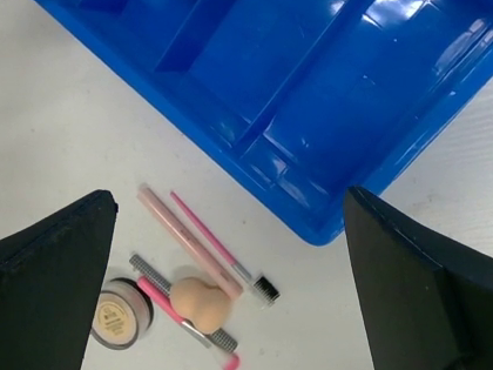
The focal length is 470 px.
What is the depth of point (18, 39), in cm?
45.3
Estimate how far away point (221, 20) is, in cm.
37.2
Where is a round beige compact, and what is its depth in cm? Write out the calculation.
Pixel: (122, 320)
Opposite edges: (114, 349), (133, 281)
Size in the image = √((133 − 114)² + (349 − 281)²) = 71 px
Real size ≈ 6.7 cm
Depth = focal length × real size / size in the image = 470 × 6.7 / 71 = 44.4 cm
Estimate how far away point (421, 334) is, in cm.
8.4
